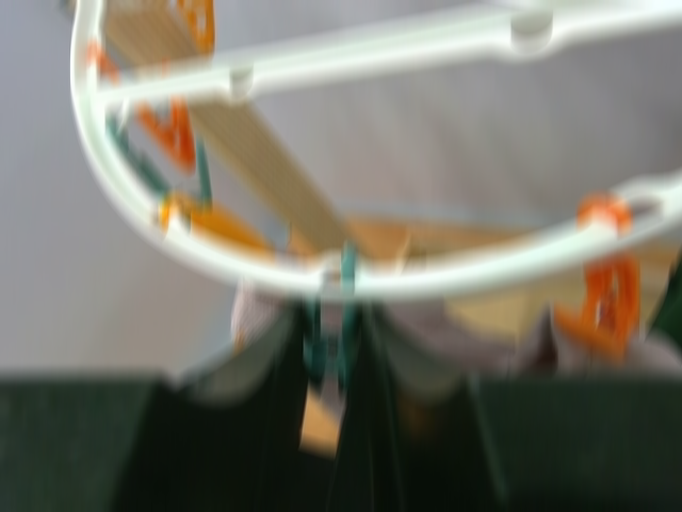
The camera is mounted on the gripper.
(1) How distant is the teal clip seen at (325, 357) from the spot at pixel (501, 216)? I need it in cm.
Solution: 50.9
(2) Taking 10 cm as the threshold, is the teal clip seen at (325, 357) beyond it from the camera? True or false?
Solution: true
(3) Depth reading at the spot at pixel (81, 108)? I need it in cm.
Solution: 18.3
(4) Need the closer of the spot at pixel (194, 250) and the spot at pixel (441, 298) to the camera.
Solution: spot at pixel (441, 298)
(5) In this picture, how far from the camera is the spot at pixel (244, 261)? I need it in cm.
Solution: 14.9
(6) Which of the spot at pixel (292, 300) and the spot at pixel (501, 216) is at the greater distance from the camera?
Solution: spot at pixel (501, 216)
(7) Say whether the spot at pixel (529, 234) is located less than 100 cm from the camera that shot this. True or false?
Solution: true
